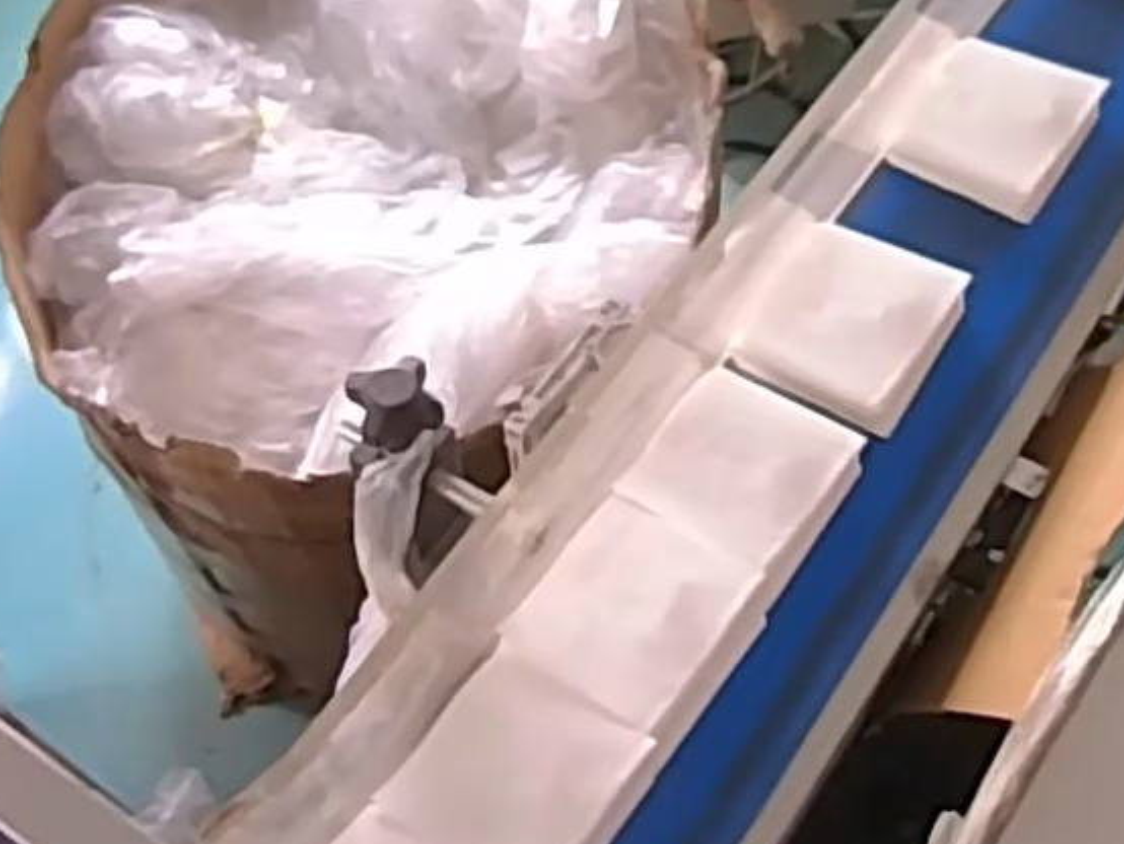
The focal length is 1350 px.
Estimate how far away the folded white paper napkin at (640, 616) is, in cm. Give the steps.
Edges: (684, 532), (571, 696)
Real span ≈ 9.5 cm
Span in the image = √((684 − 571)² + (696 − 532)²) = 199 px
Distance from the camera = focal length × real span / span in the image = 1350 × 9.5 / 199 = 64.4 cm
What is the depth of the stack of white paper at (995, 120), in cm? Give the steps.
Edges: (915, 86), (1074, 158)
Real span ≈ 10.1 cm
Span in the image = √((1074 − 915)² + (158 − 86)²) = 175 px
Distance from the camera = focal length × real span / span in the image = 1350 × 10.1 / 175 = 77.9 cm
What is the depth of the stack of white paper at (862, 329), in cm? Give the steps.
Edges: (761, 280), (932, 364)
Real span ≈ 10.3 cm
Span in the image = √((932 − 761)² + (364 − 280)²) = 191 px
Distance from the camera = focal length × real span / span in the image = 1350 × 10.3 / 191 = 72.8 cm
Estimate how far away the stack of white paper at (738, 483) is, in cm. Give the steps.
Edges: (667, 417), (832, 515)
Real span ≈ 9.7 cm
Span in the image = √((832 − 667)² + (515 − 417)²) = 192 px
Distance from the camera = focal length × real span / span in the image = 1350 × 9.7 / 192 = 68.2 cm
